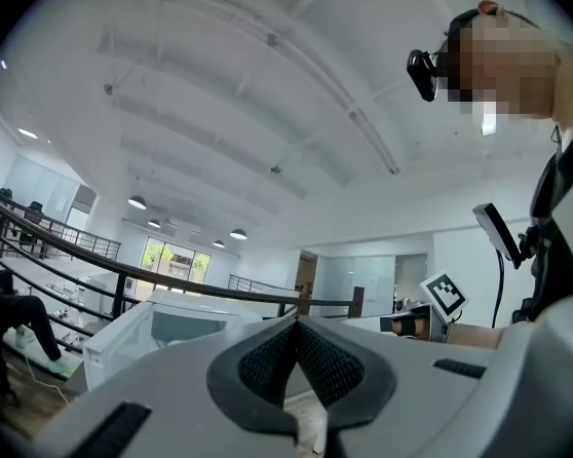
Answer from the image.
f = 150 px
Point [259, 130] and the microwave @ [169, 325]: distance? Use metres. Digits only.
3.330
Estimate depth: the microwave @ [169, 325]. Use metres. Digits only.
0.569
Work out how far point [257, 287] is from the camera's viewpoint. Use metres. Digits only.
5.513
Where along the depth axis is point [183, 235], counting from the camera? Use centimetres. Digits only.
609.1
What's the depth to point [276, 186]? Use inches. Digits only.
175.4
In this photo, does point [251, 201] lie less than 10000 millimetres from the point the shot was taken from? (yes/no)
Yes.
